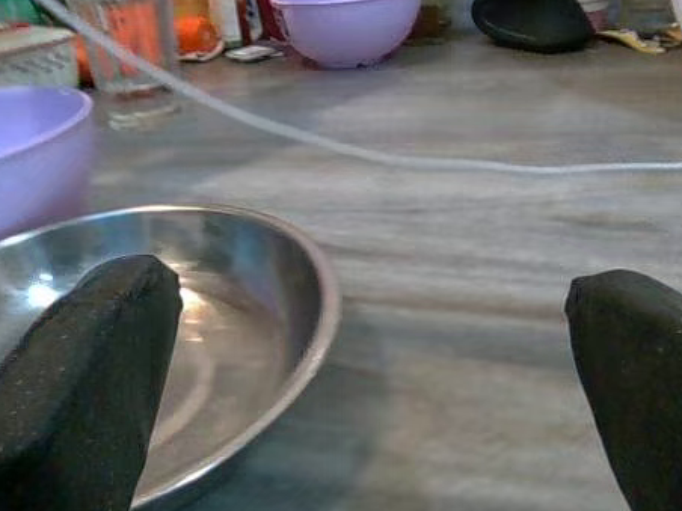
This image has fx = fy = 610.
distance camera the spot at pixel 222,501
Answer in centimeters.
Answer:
15.9 centimetres
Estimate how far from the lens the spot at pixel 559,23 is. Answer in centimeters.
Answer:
53.7 centimetres
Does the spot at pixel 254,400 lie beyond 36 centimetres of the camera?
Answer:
no
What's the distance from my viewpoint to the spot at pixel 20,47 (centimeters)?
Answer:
49.6 centimetres
